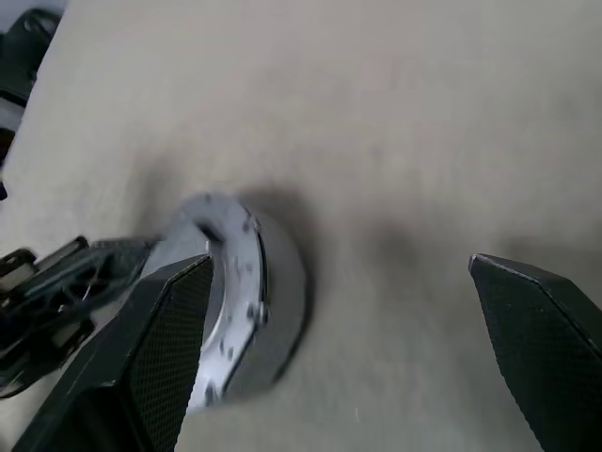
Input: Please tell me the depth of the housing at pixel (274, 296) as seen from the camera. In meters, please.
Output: 0.130
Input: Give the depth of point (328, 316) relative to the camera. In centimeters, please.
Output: 14.4
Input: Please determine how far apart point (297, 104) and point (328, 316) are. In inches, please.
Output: 4.4
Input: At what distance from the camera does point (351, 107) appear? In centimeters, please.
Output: 17.1
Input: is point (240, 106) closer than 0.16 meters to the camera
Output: No.
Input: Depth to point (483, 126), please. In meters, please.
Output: 0.128
